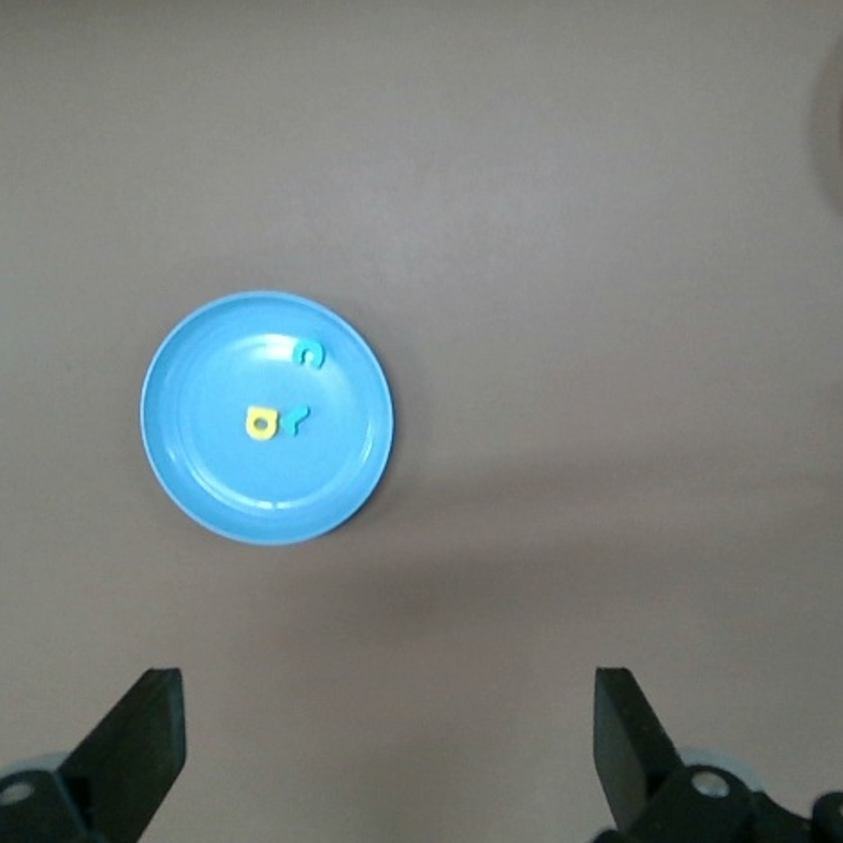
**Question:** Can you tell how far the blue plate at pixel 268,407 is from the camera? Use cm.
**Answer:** 55.6

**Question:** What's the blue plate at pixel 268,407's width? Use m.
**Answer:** 0.198

